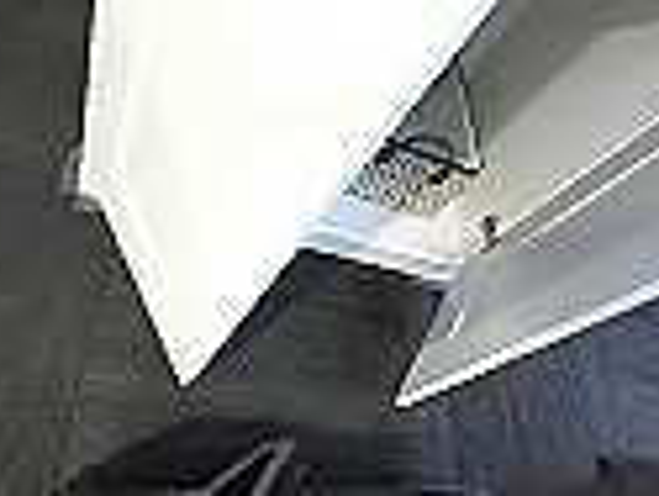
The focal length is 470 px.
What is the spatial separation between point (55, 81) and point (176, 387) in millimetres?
622

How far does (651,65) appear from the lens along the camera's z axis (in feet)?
2.512

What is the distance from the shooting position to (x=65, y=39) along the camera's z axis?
0.982 m

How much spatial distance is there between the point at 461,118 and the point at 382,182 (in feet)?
0.865

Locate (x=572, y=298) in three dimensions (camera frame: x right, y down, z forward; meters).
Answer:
(0.303, 0.063, 0.576)

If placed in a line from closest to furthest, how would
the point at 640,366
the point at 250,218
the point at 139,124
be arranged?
the point at 250,218 → the point at 139,124 → the point at 640,366

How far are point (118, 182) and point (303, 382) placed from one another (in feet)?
1.487

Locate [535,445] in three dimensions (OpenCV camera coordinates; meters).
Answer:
(0.459, 0.441, 1.022)

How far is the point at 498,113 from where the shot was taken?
1.098 meters

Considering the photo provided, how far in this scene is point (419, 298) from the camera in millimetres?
1082

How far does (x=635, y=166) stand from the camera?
0.691m

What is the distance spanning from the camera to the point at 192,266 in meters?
0.565

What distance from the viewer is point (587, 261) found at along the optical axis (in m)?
0.611

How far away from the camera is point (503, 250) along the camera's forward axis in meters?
0.941

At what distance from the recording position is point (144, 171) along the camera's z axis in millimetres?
610

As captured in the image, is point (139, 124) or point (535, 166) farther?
point (535, 166)

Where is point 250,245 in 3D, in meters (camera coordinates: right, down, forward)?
(-0.072, -0.002, 0.442)

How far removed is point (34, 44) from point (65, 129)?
0.204 metres

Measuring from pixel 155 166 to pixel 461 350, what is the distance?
524mm

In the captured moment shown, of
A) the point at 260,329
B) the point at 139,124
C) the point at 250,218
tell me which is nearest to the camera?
the point at 250,218

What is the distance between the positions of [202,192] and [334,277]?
54.4 centimetres

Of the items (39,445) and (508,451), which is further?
(508,451)

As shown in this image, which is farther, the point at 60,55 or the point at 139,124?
the point at 60,55
